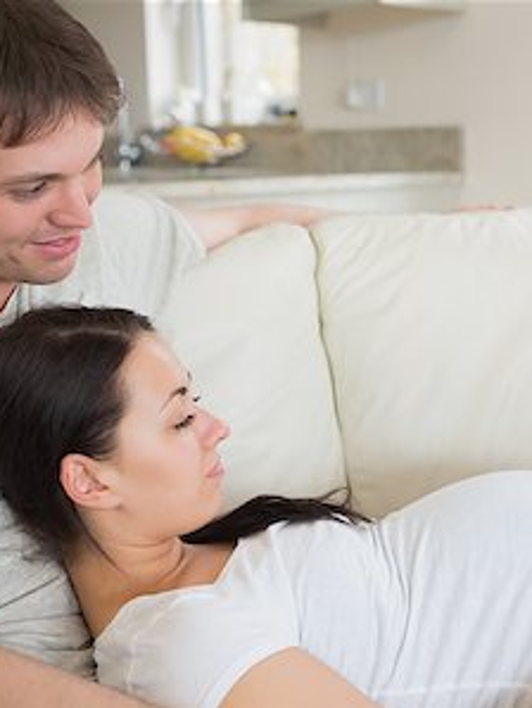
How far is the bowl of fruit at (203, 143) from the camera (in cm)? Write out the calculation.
Edges: (160, 139), (243, 152)
Physical size ≈ 29.8 cm
Apparent size = √((243 − 160)² + (152 − 139)²) = 84 px
Focal length ≈ 1070 px
Distance = focal length × physical size ÷ apparent size = 1070 × 29.8 ÷ 84 = 379.6 cm
